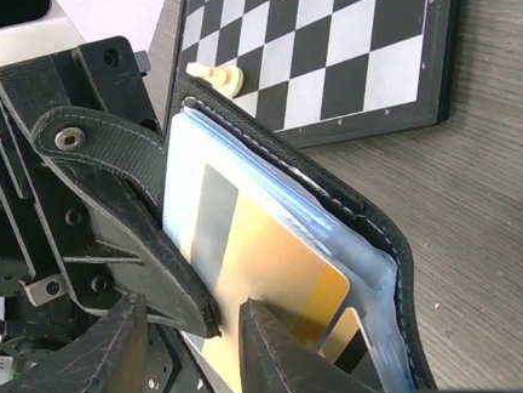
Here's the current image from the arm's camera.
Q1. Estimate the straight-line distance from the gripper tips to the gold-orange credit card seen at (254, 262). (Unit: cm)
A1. approximately 2.3cm

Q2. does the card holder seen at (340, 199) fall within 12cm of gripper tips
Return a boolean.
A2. true

